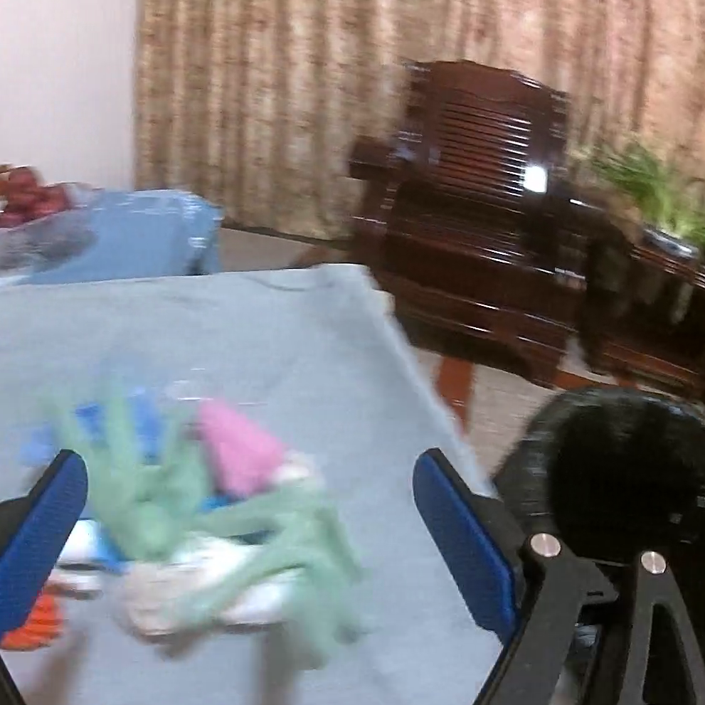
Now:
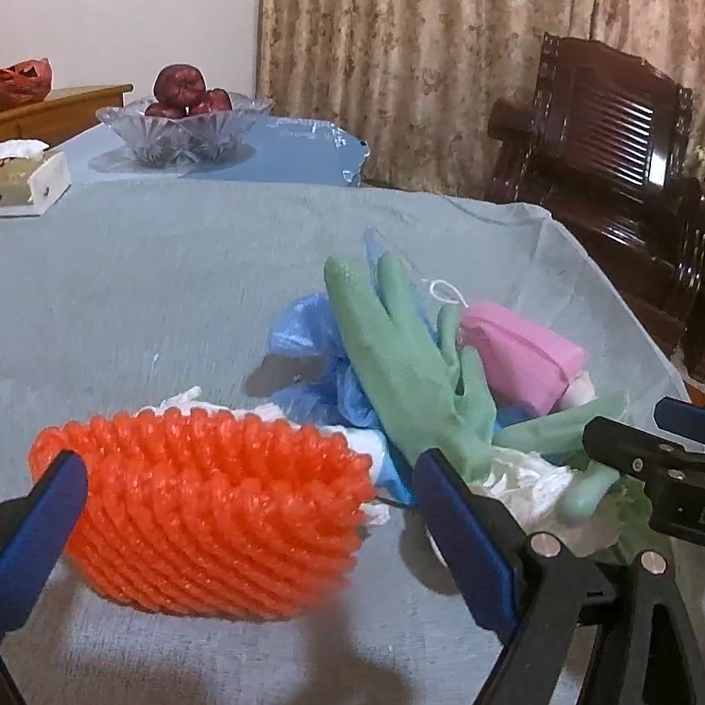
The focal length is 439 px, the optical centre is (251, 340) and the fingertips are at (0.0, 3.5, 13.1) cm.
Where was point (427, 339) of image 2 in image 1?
[131, 447]
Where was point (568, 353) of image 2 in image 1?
[269, 445]
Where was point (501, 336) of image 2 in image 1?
[218, 431]
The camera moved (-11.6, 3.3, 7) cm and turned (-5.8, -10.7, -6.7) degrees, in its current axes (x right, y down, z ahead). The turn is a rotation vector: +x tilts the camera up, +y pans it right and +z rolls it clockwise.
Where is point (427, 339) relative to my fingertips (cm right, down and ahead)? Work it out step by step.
Same point in image 1: (131, 447)
Lens distortion: too large to triangulate
Depth by eye ~ 20.5 cm
Right of the camera ~ 8.7 cm
Down from the camera ~ 0.0 cm
Offset = (right, down, depth) - fingertips = (8.7, 0.0, 20.5) - (0.0, 3.5, 13.1) = (8.7, -3.5, 7.4) cm
Between the fingers? no
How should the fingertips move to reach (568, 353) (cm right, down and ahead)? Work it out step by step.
Same point in image 1: (269, 445)
Lens distortion: too large to triangulate
Depth by eye ~ 19.0 cm
Right of the camera ~ 17.0 cm
Down from the camera ~ 0.7 cm
Offset = (right, down, depth) - fingertips = (17.0, 0.7, 19.0) - (0.0, 3.5, 13.1) = (17.0, -2.8, 5.9) cm
Between the fingers? no
